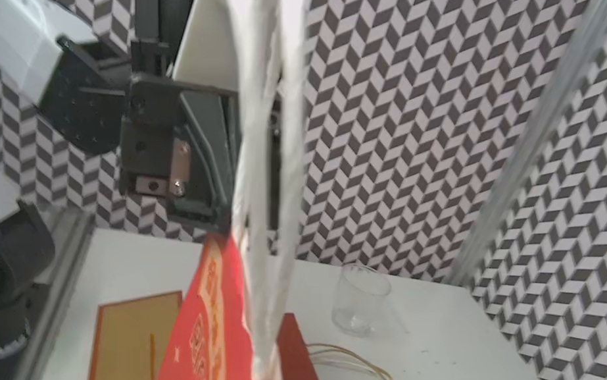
<question>Please identify which of the spot at pixel [478, 350] and the spot at pixel [63, 223] is nearest the camera.</question>
<answer>spot at pixel [63, 223]</answer>
<question>Give the 3D distance separating the spot at pixel [41, 145] and the spot at pixel [594, 232]. Answer in cm. Round it. Leave out the unit.</question>
<answer>81</answer>
<question>Work out how far the spot at pixel [392, 103] is from the camera's viewpoint. Answer in cm. Round it. Leave out the unit.</question>
<answer>79</answer>
